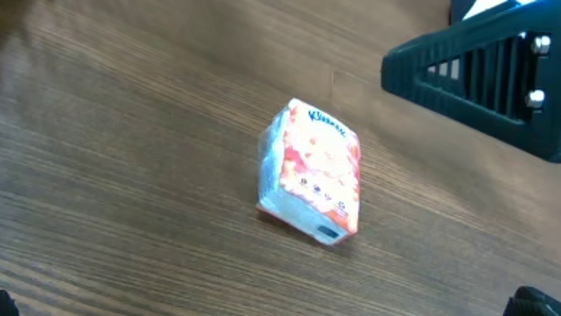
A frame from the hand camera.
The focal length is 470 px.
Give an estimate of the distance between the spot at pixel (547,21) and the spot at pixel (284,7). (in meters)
roughly 0.244 m

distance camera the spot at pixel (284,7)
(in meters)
roughly 0.391 m

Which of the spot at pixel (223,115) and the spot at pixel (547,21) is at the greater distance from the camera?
the spot at pixel (223,115)

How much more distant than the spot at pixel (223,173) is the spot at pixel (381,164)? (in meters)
roughly 0.065 m

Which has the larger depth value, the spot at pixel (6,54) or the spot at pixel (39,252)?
the spot at pixel (6,54)

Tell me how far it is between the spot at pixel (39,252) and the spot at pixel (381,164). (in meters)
roughly 0.223 m

